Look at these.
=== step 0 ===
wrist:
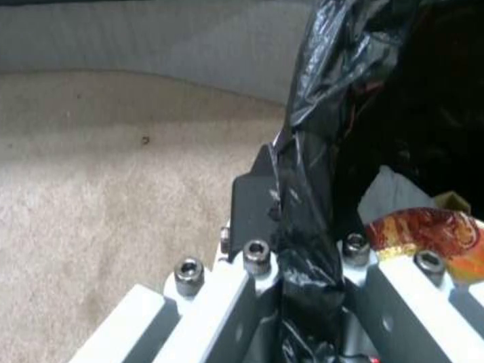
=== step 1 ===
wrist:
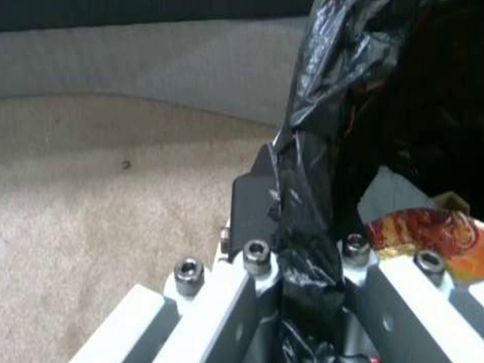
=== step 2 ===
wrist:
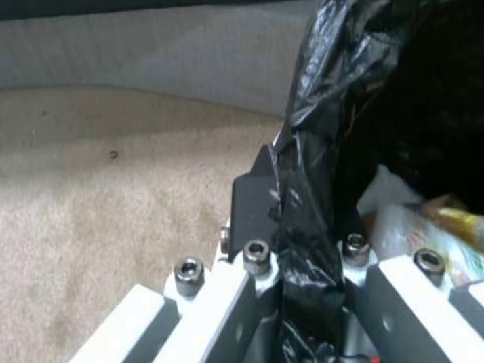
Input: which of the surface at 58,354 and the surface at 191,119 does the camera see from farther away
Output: The surface at 191,119.
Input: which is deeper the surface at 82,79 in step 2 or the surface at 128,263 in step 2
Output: The surface at 82,79 in step 2.
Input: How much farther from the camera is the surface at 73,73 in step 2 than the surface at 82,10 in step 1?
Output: 20.3 centimetres.
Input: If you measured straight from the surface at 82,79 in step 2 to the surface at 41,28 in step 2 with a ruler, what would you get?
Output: 10.2 centimetres.
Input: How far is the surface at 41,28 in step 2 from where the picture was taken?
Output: 60.6 centimetres.
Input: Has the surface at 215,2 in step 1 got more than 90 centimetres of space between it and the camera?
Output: No.
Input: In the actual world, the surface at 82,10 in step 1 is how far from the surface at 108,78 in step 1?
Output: 20.1 centimetres.
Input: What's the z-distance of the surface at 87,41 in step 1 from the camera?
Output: 61.1 centimetres.
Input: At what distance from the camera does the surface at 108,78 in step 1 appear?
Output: 66.3 centimetres.
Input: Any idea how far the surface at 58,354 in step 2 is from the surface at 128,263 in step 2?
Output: 11.7 centimetres.
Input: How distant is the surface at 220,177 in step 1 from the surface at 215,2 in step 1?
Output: 21.0 centimetres.
